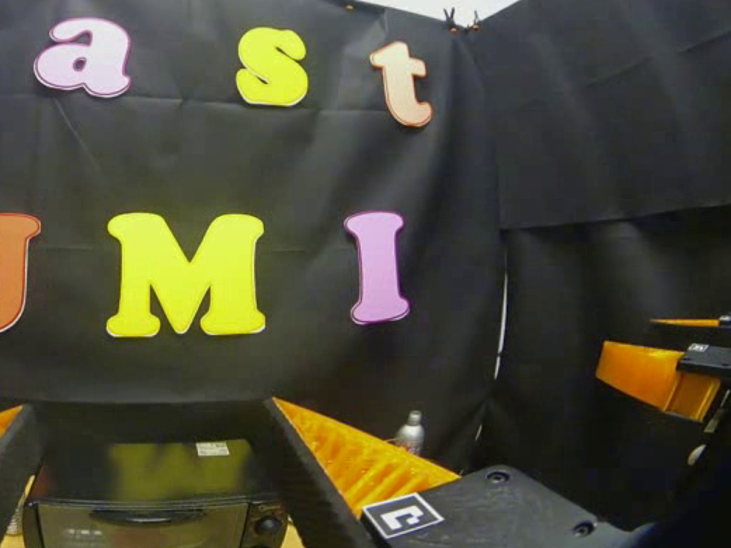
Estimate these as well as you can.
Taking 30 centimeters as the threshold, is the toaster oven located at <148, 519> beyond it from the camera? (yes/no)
yes
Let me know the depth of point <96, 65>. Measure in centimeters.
about 79.6 centimeters
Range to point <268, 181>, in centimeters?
about 103.7 centimeters
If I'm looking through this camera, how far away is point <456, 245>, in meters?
about 1.300 meters
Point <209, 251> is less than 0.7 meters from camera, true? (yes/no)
no
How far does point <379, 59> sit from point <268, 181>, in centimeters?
about 56.7 centimeters
